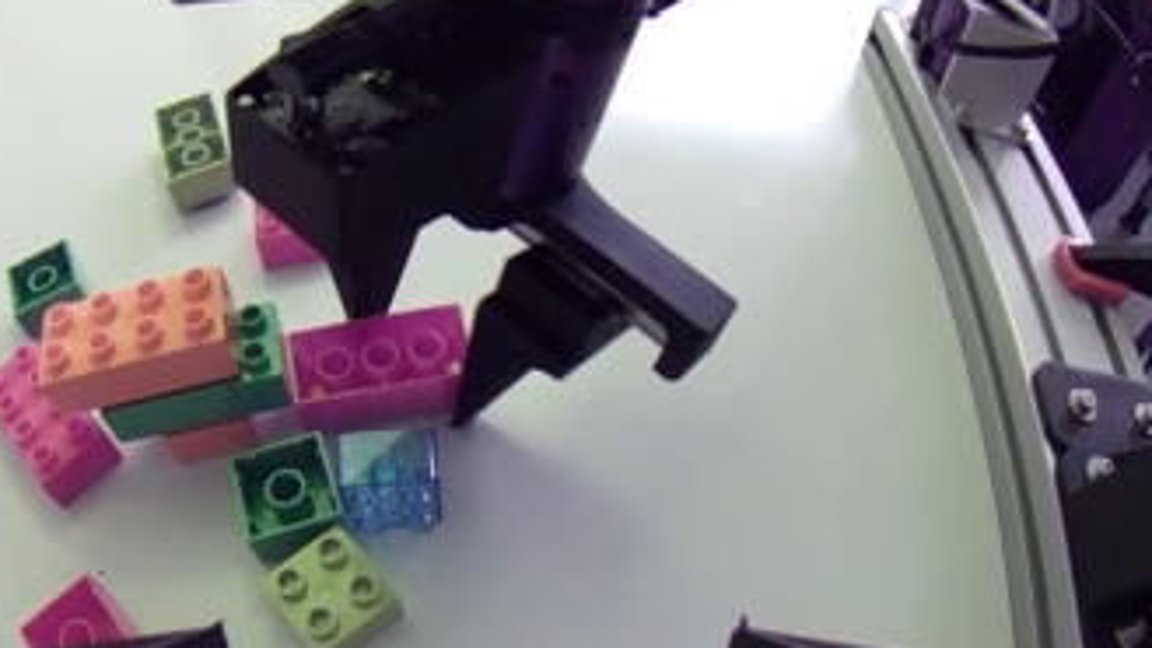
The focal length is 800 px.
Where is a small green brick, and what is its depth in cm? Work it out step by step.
Location: (334, 593)
Edge pixels: (297, 551), (366, 639)
Span in pixels = sqrt((366 - 297)**2 + (639 - 551)**2) = 112 px
Physical span ~ 3.4 cm
Depth = focal length * physical span / span in pixels = 800 * 3.4 / 112 = 24.3 cm
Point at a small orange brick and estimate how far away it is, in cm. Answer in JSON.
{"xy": [138, 345], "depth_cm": 22.2}
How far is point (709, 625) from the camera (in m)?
0.246
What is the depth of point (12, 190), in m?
0.355
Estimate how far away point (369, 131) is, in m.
0.149
